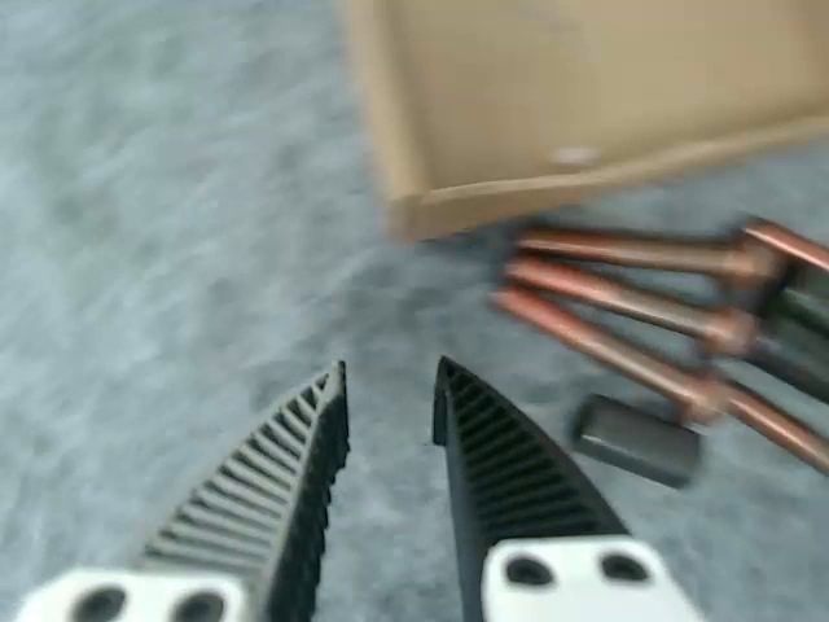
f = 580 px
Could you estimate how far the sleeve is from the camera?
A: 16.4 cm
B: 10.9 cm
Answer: A
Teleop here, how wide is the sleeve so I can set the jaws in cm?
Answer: 1.7 cm
